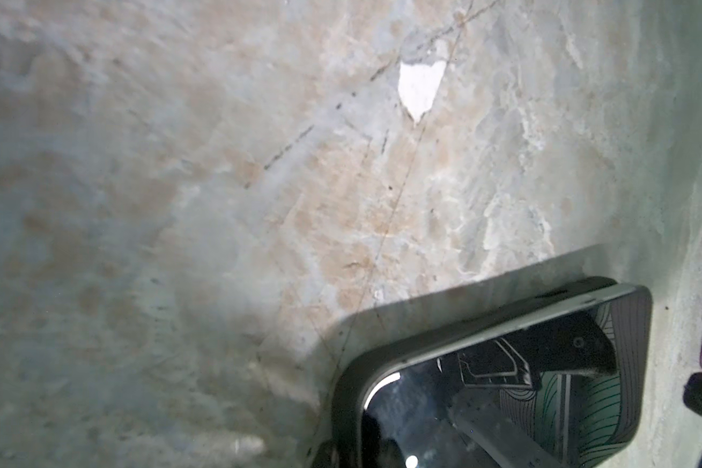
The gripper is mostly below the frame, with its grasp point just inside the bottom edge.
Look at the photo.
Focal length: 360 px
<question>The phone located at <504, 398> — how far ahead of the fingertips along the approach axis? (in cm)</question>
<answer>To be level with the phone located at <504, 398>, the gripper must still advance 2.7 cm.</answer>
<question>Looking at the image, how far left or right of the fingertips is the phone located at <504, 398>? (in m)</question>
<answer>Seen from the wrist camera, the phone located at <504, 398> is offset from the fingertips by 0.052 m to the right.</answer>
